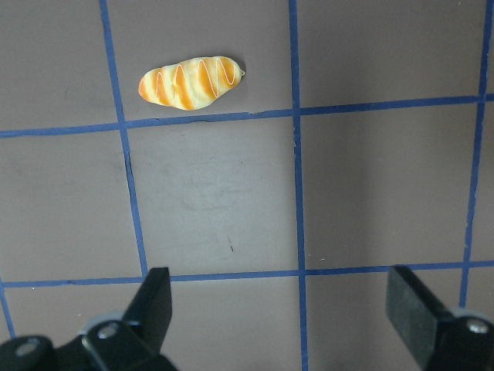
Relative to where the hand is now, is the toy bread loaf at (187, 85) left or right?
left
Quick check: fingertips to the toy bread loaf at (187, 85), along the approach axis, how far? Roughly is fine.
31 centimeters
